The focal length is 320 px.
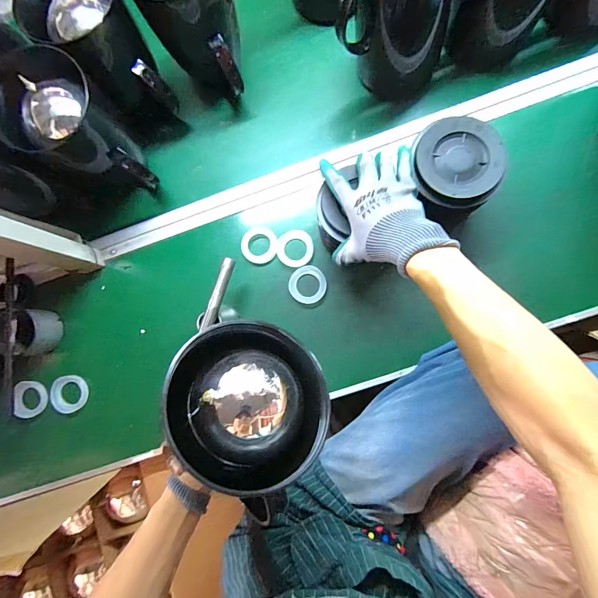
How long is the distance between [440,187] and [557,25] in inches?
14.97

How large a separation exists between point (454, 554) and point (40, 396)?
2.139 ft

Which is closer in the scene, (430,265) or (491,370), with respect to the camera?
(491,370)

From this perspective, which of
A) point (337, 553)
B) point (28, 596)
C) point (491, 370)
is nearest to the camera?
point (491, 370)

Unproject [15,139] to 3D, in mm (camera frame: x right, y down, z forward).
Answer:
(-368, -208, 416)

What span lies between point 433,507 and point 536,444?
257 mm

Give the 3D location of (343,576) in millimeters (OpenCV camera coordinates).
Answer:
(48, 296, 345)

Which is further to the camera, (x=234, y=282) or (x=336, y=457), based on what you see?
(x=234, y=282)

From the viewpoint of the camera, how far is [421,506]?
1.395ft

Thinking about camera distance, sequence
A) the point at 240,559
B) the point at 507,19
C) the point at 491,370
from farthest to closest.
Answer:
the point at 507,19
the point at 240,559
the point at 491,370

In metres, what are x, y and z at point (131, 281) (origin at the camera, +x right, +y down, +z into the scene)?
(-0.293, -0.031, 0.563)

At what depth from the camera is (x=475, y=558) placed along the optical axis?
0.372 meters

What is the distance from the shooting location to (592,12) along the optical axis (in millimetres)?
479

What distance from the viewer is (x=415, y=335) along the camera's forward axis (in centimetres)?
48.5

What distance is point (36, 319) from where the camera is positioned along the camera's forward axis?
504 millimetres

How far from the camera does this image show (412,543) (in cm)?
42.1

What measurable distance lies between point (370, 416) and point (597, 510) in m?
0.254

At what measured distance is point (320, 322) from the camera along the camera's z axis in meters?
0.508

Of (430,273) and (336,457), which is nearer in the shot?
(430,273)

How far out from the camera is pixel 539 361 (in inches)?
9.75

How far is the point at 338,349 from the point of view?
50.4cm

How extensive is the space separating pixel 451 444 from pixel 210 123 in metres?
0.600

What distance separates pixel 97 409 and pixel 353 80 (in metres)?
0.722
